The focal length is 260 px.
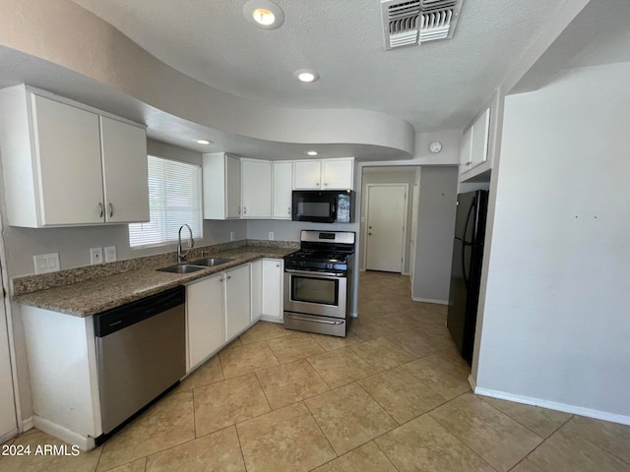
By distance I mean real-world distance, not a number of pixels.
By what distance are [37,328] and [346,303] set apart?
8.11ft

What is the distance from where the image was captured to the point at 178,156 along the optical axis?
2.77 meters

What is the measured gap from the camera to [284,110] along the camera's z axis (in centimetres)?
248

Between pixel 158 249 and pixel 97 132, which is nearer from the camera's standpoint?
pixel 97 132

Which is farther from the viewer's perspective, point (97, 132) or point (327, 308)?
point (327, 308)

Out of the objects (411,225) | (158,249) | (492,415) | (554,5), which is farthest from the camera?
(411,225)

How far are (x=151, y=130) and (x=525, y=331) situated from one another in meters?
3.37

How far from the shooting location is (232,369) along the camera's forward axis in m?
2.36

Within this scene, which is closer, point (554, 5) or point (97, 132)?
point (554, 5)

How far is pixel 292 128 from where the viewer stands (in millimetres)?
2490

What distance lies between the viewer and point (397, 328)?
10.6ft

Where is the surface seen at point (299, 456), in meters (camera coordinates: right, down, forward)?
(-0.09, 1.32, 1.54)

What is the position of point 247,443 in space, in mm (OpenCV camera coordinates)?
(-423, 1305, 1614)

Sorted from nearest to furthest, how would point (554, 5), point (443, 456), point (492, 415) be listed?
point (554, 5)
point (443, 456)
point (492, 415)

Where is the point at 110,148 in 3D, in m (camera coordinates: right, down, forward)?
(-1.40, -0.60, 1.76)

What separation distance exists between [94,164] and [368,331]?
119 inches

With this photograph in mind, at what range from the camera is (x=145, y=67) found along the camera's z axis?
1555mm

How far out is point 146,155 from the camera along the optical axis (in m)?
2.02

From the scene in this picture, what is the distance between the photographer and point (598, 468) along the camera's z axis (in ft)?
4.91

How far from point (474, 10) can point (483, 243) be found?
1.69 metres

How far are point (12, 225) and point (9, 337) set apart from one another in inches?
27.6

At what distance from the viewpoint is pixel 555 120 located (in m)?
1.78

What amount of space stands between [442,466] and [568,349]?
4.21ft
